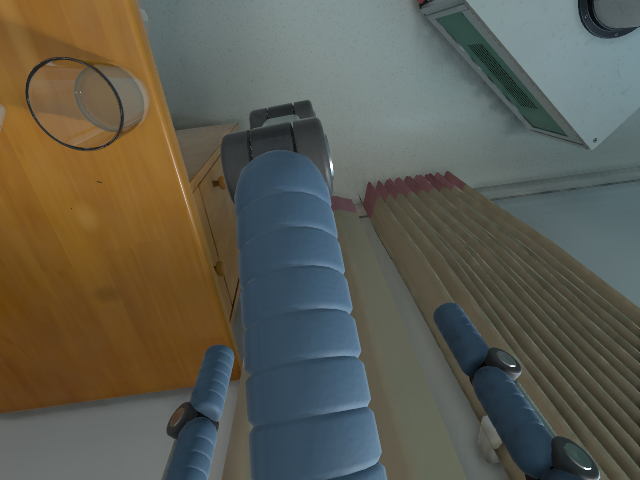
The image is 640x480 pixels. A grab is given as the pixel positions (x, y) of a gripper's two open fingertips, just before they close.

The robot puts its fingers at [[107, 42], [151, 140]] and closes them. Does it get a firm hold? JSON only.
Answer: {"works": false, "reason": "slips"}

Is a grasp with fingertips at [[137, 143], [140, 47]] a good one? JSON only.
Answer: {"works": false, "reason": "slips"}

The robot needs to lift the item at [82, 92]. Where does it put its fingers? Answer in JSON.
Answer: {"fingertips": [[97, 52], [134, 138]]}

